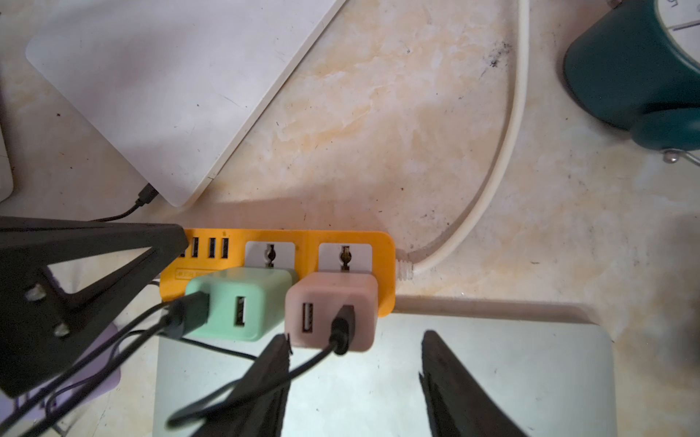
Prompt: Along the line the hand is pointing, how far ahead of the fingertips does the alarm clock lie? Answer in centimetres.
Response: 9.3

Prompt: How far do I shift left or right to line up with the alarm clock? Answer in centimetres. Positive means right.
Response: 15.2

